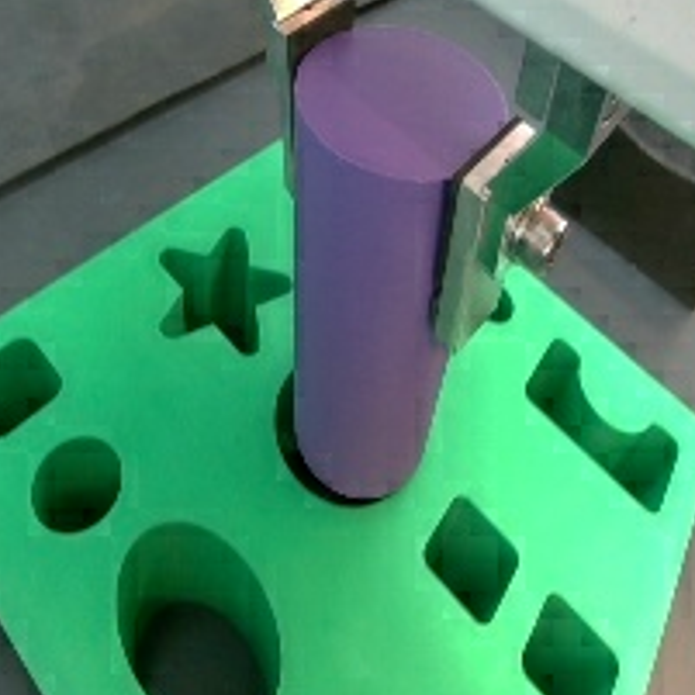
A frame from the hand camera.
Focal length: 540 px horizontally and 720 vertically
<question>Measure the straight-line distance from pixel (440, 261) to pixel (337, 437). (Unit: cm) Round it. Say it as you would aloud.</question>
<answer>Five centimetres</answer>
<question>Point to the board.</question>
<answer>(22, 489)</answer>
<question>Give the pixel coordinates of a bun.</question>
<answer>No bun in view</answer>
